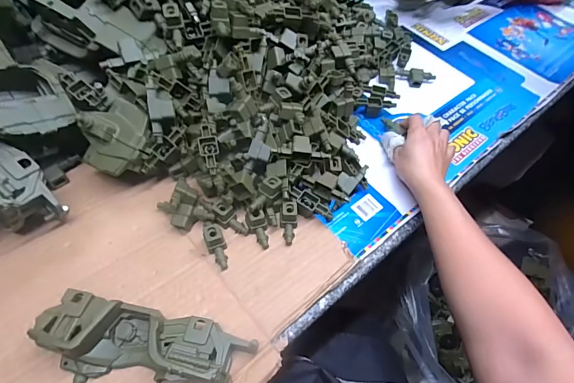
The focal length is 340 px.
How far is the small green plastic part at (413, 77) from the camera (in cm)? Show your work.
Opposite edges: (395, 75), (436, 78)
Actual size ≈ 6.8 cm
Apparent size = sqrt((436 - 395)^2 + (78 - 75)^2) = 41 px
Depth = focal length * actual size / apparent size = 340 * 6.8 / 41 = 56.4 cm
